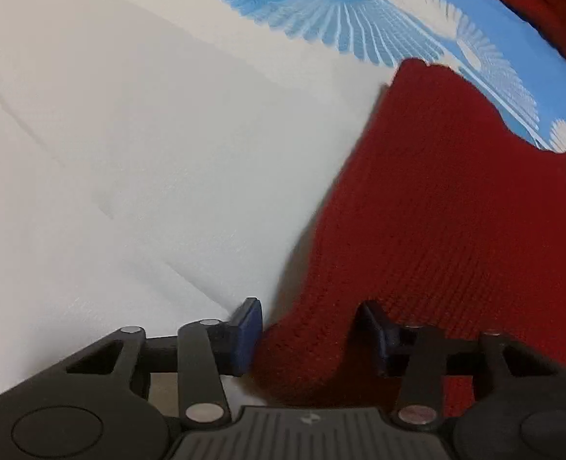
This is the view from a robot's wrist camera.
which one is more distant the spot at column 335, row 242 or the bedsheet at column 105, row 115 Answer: the bedsheet at column 105, row 115
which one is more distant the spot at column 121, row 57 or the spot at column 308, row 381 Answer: the spot at column 121, row 57
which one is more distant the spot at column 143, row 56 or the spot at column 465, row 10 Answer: the spot at column 465, row 10
